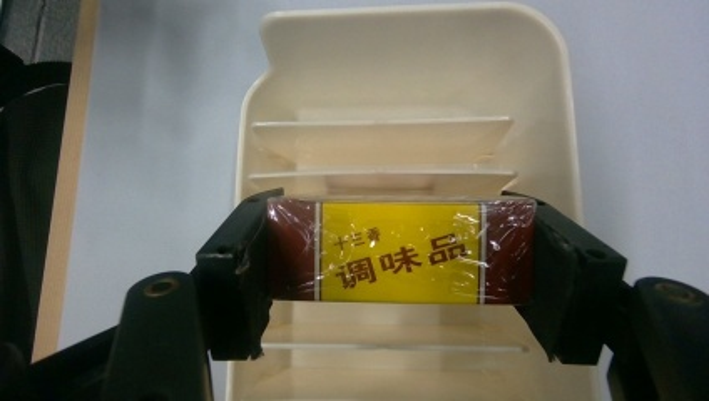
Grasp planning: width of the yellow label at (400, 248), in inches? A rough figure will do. approximately 1 in
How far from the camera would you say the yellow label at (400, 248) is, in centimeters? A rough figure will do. approximately 8 cm
